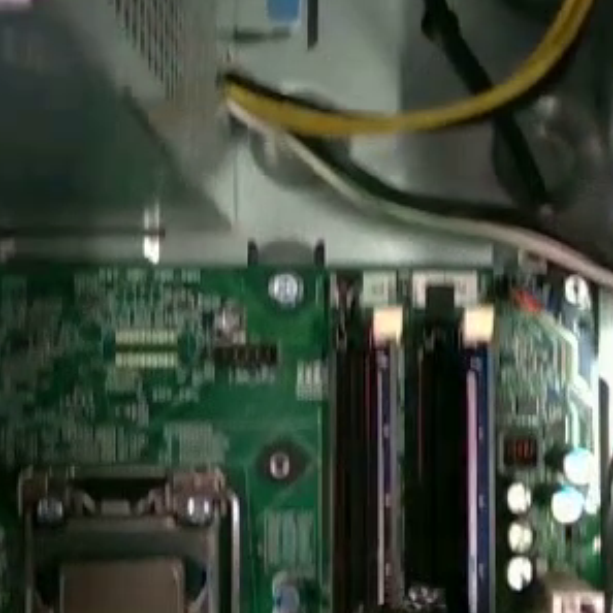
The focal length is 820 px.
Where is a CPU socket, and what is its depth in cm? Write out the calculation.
Location: (133, 574)
Endpoints: (28, 611), (232, 606)
Size in the image = √((232 - 28)² + (611 - 606)²) = 204 px
Actual size ≈ 4.9 cm
Depth = focal length × actual size / size in the image = 820 × 4.9 / 204 = 19.7 cm
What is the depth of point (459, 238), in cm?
21.1
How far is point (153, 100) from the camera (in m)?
0.10
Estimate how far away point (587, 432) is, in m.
0.20
